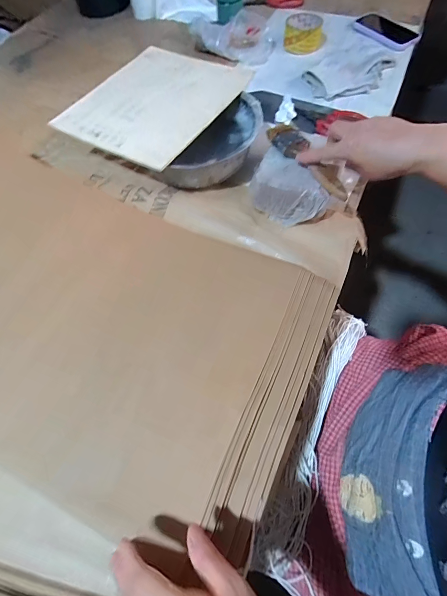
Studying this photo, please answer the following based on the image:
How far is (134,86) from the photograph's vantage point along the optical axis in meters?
0.552

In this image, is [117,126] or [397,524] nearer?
[397,524]

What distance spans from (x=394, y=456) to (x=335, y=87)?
2.232 feet

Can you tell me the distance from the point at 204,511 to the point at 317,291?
286mm

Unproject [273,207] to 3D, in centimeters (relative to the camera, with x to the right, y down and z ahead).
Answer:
(7.7, -14.0, 46.3)

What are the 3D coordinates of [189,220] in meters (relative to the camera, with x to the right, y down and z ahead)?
(-0.054, -0.124, 0.475)

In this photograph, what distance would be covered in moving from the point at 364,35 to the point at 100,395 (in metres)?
0.986

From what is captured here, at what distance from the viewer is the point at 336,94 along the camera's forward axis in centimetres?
62.5

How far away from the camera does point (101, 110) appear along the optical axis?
51.8 cm

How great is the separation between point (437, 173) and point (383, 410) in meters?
0.268

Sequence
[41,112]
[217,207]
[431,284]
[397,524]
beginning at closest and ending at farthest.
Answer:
[397,524] → [217,207] → [41,112] → [431,284]

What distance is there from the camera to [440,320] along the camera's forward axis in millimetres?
1064

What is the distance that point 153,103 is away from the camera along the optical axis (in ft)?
1.693

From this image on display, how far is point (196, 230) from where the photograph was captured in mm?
465

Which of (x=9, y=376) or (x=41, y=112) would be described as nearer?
(x=9, y=376)

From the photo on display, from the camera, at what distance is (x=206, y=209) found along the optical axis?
0.487 m

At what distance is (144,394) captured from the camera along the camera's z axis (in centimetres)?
39.2

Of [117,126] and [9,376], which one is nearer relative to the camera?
[9,376]

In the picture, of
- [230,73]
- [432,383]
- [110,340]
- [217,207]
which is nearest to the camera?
[432,383]

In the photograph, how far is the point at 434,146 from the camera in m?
0.323

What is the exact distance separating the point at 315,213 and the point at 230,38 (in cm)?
58.9

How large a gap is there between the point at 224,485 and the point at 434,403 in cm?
22.3

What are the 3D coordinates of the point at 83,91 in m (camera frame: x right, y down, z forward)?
(-0.343, -0.506, 0.732)
